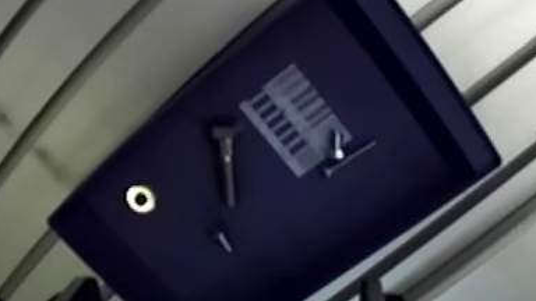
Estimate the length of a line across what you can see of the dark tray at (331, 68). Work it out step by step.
Actual span: about 13.0 cm
Edges: (198, 76), (336, 277)
Apparent span = sqrt((336 - 198)^2 + (277 - 76)^2) = 244 px
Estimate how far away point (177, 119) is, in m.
0.267
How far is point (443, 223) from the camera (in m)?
0.311
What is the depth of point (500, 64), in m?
0.273
